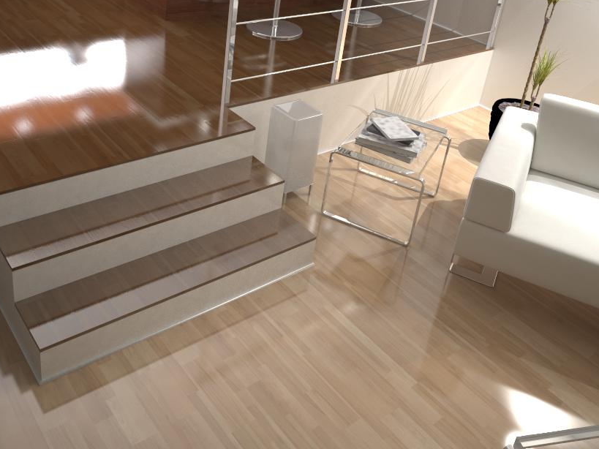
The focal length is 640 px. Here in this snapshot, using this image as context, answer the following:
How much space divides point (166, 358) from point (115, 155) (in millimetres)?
826

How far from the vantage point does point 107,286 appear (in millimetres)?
2434

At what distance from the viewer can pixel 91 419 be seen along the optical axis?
7.11 ft

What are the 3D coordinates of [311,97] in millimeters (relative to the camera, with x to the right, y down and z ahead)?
(71, -696, 3492)

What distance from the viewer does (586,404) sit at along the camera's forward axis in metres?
2.52

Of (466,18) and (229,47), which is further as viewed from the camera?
(466,18)

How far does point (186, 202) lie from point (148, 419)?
85 centimetres

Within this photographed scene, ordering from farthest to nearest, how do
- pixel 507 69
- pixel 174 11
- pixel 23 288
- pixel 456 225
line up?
1. pixel 507 69
2. pixel 174 11
3. pixel 456 225
4. pixel 23 288

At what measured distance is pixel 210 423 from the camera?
2.22 m

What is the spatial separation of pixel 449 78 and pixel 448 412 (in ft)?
8.30

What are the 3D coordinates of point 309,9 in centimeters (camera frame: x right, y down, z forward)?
(8, -162, 468)

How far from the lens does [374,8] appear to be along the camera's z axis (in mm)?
4938

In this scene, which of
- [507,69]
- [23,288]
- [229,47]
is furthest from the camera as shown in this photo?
[507,69]

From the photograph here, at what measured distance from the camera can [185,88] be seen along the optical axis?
3.24m

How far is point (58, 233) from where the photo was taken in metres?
2.40

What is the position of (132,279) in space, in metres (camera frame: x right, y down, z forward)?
(-0.63, 0.20, 2.48)

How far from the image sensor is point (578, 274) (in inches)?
103

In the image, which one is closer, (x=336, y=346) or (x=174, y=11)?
(x=336, y=346)

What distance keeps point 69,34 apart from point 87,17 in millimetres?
359

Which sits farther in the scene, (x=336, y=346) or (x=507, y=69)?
(x=507, y=69)

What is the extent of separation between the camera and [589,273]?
2594mm

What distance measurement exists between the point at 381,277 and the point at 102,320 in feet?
4.03

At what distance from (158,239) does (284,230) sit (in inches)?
22.3
